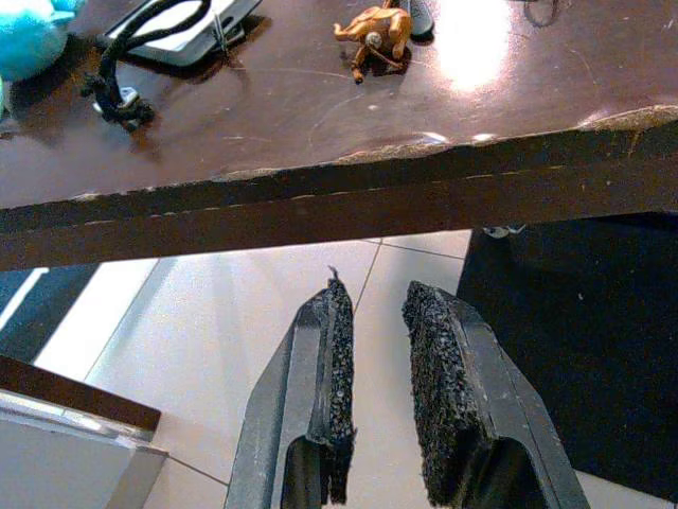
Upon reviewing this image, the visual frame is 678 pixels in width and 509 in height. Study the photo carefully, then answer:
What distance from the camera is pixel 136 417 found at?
859 mm

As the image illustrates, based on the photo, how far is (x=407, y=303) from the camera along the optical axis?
10.8 cm

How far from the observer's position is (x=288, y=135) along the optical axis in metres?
0.173

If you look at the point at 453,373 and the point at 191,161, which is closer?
the point at 453,373

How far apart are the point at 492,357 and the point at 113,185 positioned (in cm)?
17.6

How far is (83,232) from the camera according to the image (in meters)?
0.209

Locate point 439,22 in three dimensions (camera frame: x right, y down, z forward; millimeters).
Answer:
(45, -99, 183)

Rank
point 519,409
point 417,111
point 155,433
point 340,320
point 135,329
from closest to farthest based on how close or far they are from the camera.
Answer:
1. point 519,409
2. point 340,320
3. point 417,111
4. point 155,433
5. point 135,329

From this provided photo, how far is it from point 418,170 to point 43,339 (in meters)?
1.316

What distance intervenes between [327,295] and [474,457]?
4.5 cm

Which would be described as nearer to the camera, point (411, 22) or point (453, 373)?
point (453, 373)

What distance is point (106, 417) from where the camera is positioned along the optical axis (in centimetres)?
79.4

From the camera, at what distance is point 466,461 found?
70 mm

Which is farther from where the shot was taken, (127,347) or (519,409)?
(127,347)

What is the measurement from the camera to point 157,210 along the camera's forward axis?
0.191 meters

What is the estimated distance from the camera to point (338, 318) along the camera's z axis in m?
0.090

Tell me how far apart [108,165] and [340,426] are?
18.1 centimetres

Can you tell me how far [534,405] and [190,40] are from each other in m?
0.234

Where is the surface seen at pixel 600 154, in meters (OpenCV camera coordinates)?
(0.092, -0.033, 0.147)

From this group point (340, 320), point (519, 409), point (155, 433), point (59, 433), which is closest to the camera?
point (519, 409)

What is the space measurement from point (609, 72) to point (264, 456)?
16.6 cm

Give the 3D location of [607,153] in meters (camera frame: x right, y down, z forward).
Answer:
(0.095, -0.033, 0.146)

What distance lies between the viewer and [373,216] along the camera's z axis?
181mm
